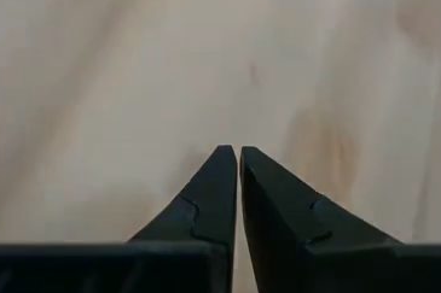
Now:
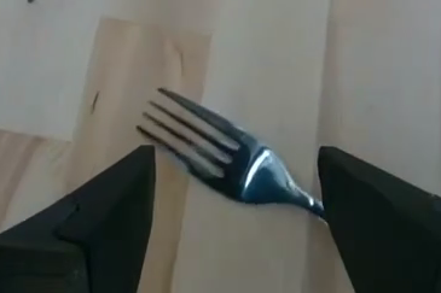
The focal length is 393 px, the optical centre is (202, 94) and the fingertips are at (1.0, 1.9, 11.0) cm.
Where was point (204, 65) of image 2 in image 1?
[354, 168]
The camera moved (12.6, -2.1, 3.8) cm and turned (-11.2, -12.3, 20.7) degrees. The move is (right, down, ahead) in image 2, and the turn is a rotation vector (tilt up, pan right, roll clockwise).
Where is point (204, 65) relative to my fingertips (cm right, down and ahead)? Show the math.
Match in image 1: (354, 168)
Lens distortion: small
With the camera's turn undone = (354, 168) rotated by (11.2, 12.3, -20.7) degrees = (464, 14)
Shift in x = 464 − 204 = 260 px
Pixels from centre = 464 − 202 = 262 px
Depth = (focal length × move right − pixels from centre × move ahead) ÷ shift = (393 × 12.6 − 262 × 3.8) ÷ 260 = (4951.8 − 995.6) ÷ 260 = 3956.2 ÷ 260 = 15.2 cm
Right of the camera = (x − centre x) × depth ÷ focal length = (204 − 202) × 15.2 ÷ 393 = 0.1 cm
Down from the camera = (y − centre y) × depth ÷ focal length = (65 − 94) × 15.2 ÷ 393 = -1.1 cm
Offset = (right, down, depth) − fingertips = (0.1, -1.1, 15.2) − (1.0, 1.9, 11.0) = (-0.9, -3.0, 4.2) cm
Between the fingers? no
